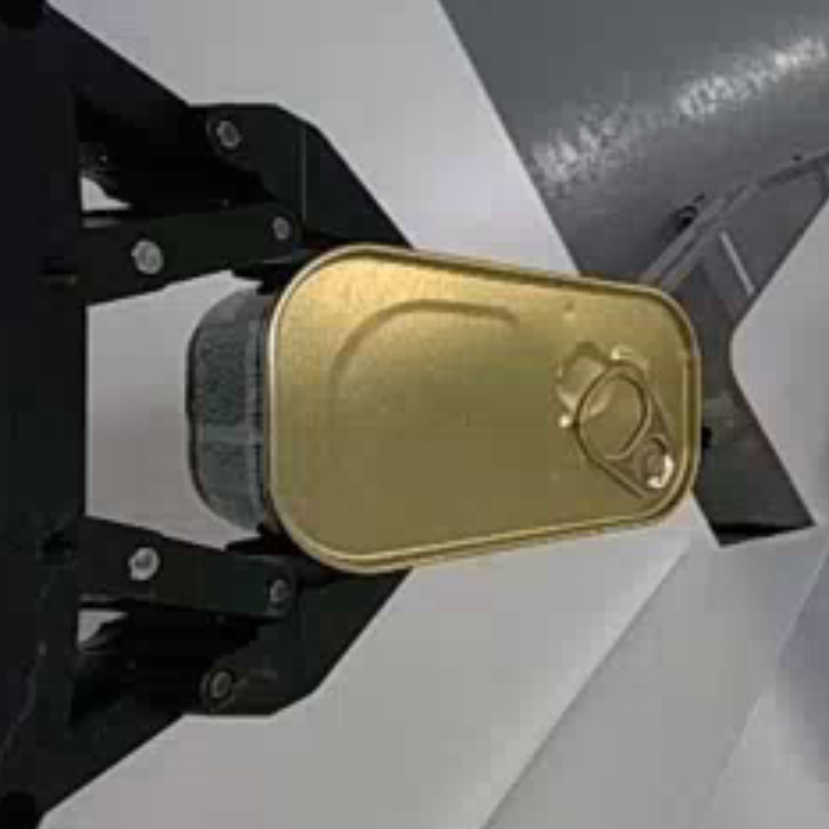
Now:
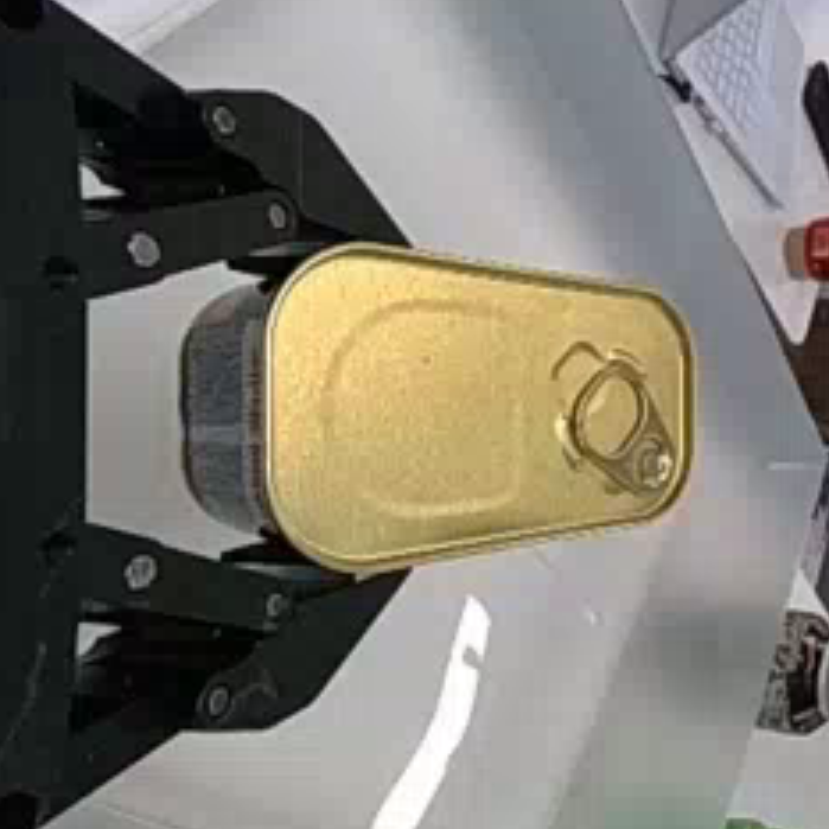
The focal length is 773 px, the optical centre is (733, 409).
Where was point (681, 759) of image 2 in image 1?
out of view
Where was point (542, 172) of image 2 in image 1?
[792, 707]
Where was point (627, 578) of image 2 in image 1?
out of view
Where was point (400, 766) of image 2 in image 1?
out of view
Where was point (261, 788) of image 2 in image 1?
out of view
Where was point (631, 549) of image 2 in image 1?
out of view
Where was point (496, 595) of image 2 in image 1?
out of view
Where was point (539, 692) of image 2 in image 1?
out of view
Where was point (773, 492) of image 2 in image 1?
out of view
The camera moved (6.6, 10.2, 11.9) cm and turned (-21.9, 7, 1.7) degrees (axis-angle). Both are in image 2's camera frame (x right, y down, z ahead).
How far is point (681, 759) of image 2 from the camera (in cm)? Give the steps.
Match in image 1: out of view, so can't triangulate
Depth by eye ≈ 39.1 cm
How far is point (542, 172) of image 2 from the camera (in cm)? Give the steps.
Match in image 1: (792, 707)
Lens distortion: small
Without the rotation = (792, 707) rotated by (21.9, -7, -1.7) degrees = (700, 397)
Shift in y = 397 − 172 = 225 px
Pixels from centre = 397 − 409 = -12 px
Depth = (focal length × move down − pixels from centre × move ahead) ÷ shift = (773 × 10.2 − (-12) × 11.9) ÷ 225 = (7884.6 − (-142.8)) ÷ 225 = 8027.4 ÷ 225 = 35.7 cm
